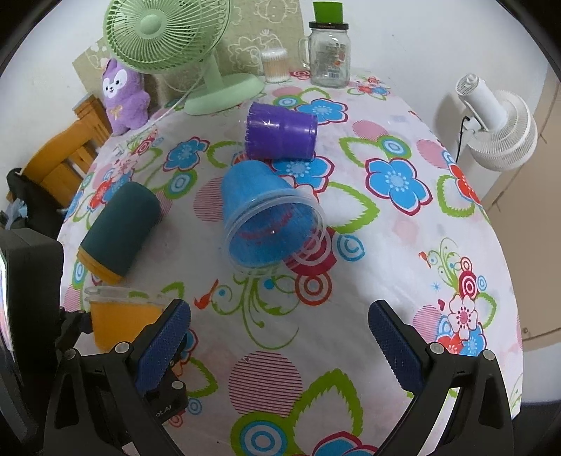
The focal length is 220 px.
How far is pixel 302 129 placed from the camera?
0.194 meters

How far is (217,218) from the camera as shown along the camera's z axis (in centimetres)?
21.4

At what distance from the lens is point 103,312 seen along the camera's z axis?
115 millimetres

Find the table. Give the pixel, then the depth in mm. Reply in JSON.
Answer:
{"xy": [351, 316], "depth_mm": 154}

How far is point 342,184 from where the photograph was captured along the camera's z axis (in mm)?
214

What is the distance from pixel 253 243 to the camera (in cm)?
17.6

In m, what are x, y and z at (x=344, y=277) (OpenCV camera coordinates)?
(0.053, 0.031, 0.169)

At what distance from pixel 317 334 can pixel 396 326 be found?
81 mm

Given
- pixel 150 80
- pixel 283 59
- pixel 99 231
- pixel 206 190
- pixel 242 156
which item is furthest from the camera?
pixel 150 80

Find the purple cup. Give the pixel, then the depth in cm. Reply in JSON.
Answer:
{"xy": [281, 135], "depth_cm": 19.7}

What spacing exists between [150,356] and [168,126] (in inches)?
16.75

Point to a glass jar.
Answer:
(330, 56)

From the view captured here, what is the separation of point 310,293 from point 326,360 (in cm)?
5.5

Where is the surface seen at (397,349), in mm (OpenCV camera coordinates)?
(51, 47, 74)

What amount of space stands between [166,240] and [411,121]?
0.393 meters

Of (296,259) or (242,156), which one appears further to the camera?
(242,156)

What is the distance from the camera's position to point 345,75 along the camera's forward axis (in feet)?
1.005

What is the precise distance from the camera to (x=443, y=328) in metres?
0.133

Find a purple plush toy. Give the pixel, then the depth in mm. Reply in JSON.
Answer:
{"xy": [123, 98], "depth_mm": 310}

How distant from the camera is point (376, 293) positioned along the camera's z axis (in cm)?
15.9

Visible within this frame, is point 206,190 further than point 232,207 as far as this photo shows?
Yes

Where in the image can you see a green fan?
(175, 46)

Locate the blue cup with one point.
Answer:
[267, 218]
